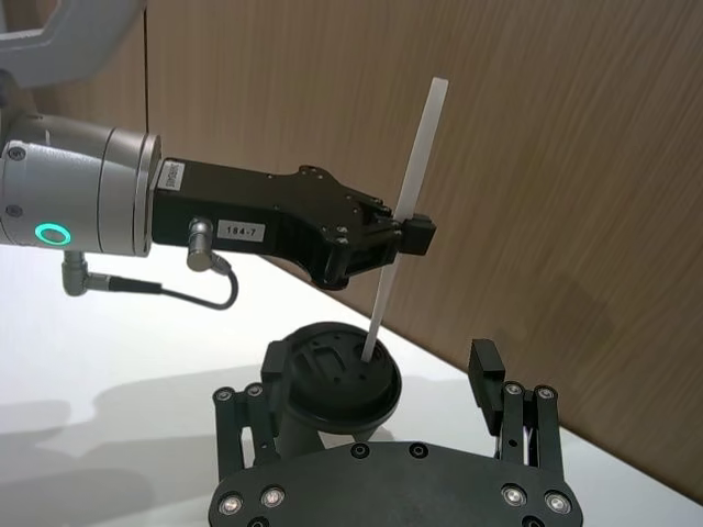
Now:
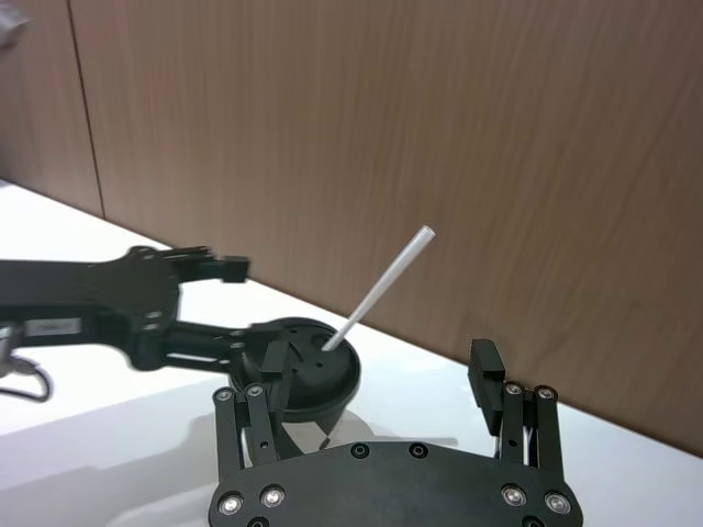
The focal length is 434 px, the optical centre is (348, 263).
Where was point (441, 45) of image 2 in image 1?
[506, 52]
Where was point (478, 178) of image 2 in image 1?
[528, 191]
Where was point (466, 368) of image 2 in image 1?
hidden
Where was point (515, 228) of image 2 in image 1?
[561, 247]
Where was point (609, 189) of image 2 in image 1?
[667, 217]
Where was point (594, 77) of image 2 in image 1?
[667, 99]
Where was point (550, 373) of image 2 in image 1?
[578, 397]
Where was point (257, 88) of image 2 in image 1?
[310, 78]
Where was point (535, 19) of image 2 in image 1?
[611, 33]
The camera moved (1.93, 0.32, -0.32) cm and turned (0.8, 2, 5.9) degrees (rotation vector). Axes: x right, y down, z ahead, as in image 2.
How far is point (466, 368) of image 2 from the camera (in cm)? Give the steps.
Match in image 1: hidden, so can't triangulate
Estimated depth ≈ 43.2 cm
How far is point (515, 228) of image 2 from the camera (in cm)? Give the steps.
Match in image 1: (561, 247)
Lens distortion: small
Without the rotation = (561, 247) rotated by (-0.8, -2, -5.9) degrees = (540, 233)
Parallax in x = 540 − 515 = 25 px
Pixels from centre = 540 − 348 = 192 px
Depth = (focal length × move right − pixels from centre × move ahead) ÷ parallax = (434 × 1.93 − 192 × (-0.32)) ÷ 25 = (837.62 − (-61.44)) ÷ 25 = 899.06 ÷ 25 = 36.0 cm
